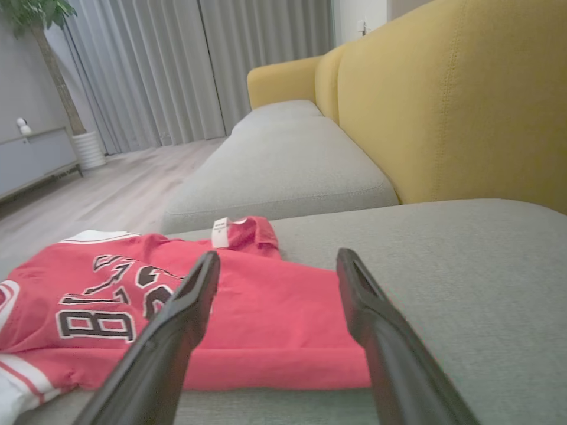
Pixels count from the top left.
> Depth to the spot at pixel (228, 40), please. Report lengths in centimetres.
338 centimetres from the camera.
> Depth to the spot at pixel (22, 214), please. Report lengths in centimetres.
200 centimetres from the camera.
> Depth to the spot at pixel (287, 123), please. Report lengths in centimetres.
143 centimetres from the camera.
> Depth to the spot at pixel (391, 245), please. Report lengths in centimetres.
34 centimetres from the camera.
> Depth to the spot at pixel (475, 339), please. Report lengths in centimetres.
21 centimetres from the camera.
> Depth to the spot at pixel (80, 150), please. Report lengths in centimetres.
298 centimetres from the camera.
